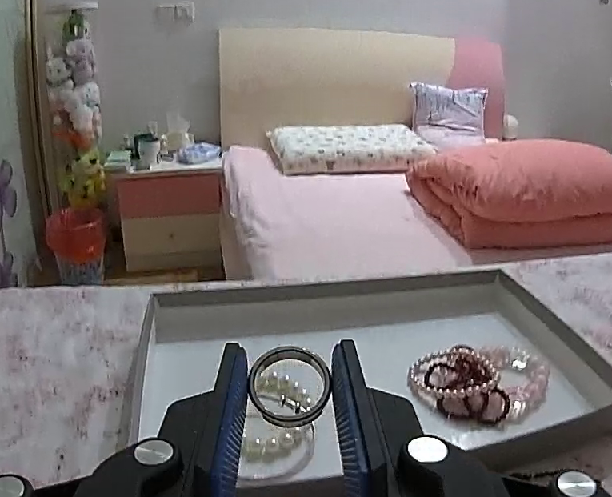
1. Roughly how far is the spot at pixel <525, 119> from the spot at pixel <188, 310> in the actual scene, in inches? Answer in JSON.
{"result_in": 107.3}
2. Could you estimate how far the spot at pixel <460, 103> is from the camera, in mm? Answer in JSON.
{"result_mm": 2306}
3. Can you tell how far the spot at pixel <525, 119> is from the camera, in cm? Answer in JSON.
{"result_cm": 261.5}
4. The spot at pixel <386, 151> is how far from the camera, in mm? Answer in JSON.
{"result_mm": 1972}
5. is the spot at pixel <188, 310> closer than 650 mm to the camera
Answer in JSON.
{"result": true}
